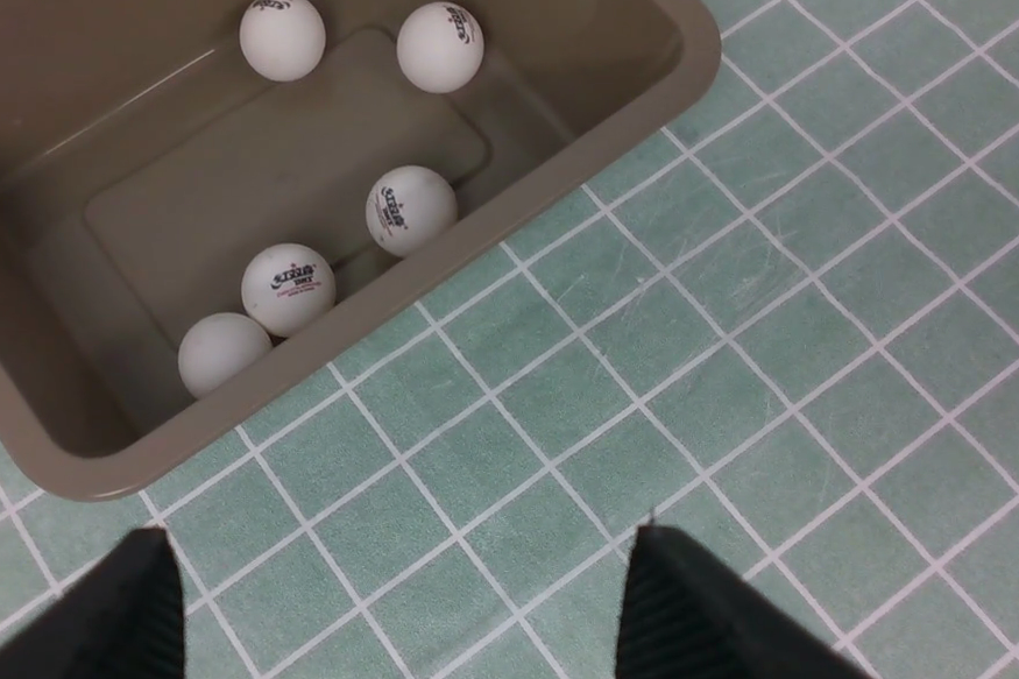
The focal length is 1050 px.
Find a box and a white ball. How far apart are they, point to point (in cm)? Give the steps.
Box: at (73, 158), depth ≈ 49.7 cm
White ball: at (281, 33), depth ≈ 48.0 cm
Gap in the image plane ≈ 11.3 cm
Depth gap = 49.7 - 48.0 = 1.7 cm
Distance = √(gap in the image plane² + depth gap²) = √(11.3² + 1.7²) = 11.4 cm
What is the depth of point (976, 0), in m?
0.516
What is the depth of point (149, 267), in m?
0.472
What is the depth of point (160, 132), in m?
0.500
